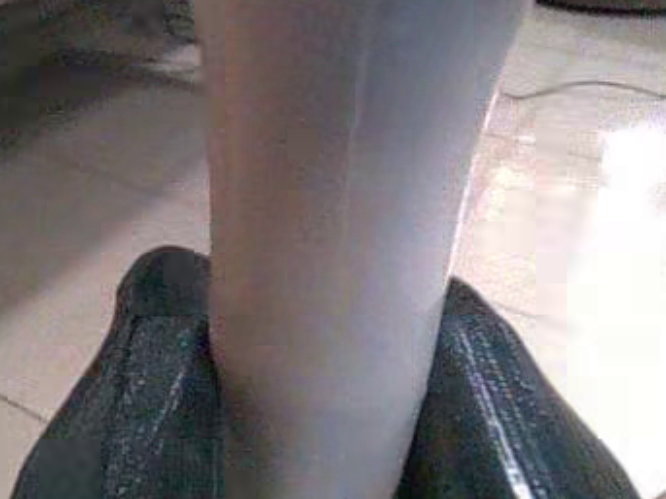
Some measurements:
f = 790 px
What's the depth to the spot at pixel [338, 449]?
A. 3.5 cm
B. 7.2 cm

B

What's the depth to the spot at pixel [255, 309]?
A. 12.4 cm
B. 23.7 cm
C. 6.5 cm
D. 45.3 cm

C

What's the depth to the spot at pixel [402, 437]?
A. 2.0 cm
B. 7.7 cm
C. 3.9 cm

B

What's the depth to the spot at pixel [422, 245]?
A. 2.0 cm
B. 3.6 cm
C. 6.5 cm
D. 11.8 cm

C

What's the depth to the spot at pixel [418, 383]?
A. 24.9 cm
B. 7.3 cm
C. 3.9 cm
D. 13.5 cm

B

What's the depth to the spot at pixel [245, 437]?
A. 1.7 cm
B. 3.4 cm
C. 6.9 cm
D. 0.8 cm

C

